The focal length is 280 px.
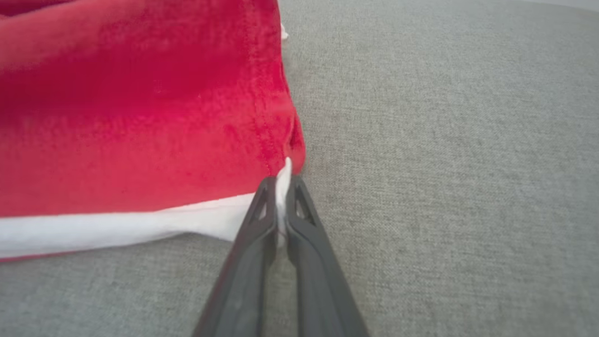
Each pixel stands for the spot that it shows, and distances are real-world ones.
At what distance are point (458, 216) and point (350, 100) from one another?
82 mm

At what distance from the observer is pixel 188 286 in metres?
0.098

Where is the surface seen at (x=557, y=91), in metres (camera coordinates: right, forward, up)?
(0.162, 0.170, 0.048)

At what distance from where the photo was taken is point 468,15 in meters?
0.249

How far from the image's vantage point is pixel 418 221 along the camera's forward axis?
11.2 centimetres

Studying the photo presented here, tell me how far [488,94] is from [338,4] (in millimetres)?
165

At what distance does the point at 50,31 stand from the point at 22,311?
0.110 meters

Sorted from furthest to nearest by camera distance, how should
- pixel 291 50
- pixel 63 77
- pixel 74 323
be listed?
pixel 291 50
pixel 63 77
pixel 74 323

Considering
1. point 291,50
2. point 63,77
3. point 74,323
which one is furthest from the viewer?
point 291,50

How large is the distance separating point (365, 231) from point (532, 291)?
0.204 feet

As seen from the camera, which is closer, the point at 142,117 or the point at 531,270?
the point at 531,270

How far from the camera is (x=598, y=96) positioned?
0.557 ft

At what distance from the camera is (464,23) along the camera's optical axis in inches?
9.24

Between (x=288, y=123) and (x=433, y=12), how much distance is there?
20.9 centimetres

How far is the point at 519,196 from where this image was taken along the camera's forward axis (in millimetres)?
120

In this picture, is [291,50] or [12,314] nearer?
[12,314]

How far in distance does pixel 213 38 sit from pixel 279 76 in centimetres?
3.9

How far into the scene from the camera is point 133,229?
0.106m

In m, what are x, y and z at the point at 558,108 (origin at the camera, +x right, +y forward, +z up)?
(0.151, 0.159, 0.035)

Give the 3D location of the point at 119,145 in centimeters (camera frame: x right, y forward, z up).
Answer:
(-8.5, 12.6, 1.1)

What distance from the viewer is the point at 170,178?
0.391ft

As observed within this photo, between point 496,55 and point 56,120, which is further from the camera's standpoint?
point 496,55

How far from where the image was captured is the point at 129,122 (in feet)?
0.432
